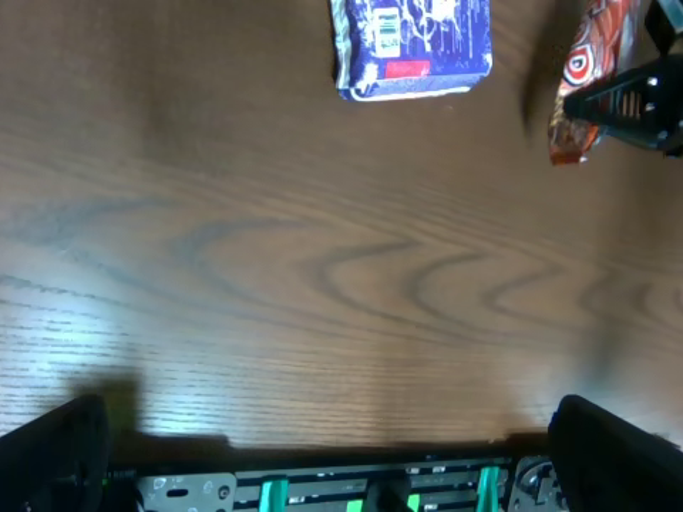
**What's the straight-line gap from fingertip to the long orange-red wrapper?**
About 44 centimeters straight-line.

